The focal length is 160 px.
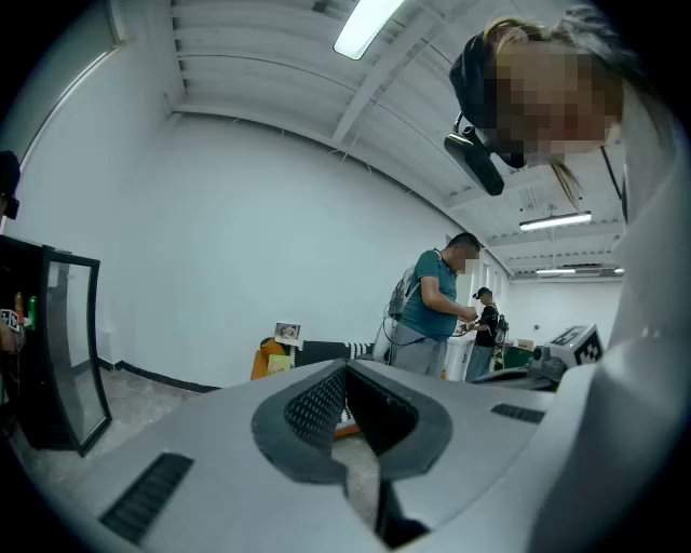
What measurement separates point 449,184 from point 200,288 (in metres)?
3.162

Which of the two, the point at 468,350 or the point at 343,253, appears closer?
the point at 343,253

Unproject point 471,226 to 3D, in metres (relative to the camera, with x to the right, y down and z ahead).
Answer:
(2.477, -1.019, 2.655)

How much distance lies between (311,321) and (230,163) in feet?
5.705

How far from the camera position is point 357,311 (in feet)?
5.546

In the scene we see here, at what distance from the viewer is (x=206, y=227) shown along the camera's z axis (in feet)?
3.702

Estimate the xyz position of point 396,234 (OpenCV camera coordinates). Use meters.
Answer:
(0.655, -0.546, 1.970)

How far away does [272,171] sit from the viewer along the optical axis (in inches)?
54.08

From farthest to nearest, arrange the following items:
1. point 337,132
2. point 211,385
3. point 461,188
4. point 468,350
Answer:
point 468,350 → point 461,188 → point 337,132 → point 211,385

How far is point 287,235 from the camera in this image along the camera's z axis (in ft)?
4.684

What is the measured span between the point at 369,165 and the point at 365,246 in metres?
1.081

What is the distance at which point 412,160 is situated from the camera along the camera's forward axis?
169.4cm

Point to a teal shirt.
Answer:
(432, 308)

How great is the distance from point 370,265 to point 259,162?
158.8 cm

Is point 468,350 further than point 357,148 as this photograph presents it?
Yes

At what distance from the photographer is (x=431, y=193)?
2075 mm

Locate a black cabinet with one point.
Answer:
(49,345)

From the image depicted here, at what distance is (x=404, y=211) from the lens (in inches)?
80.96

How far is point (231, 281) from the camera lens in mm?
1214
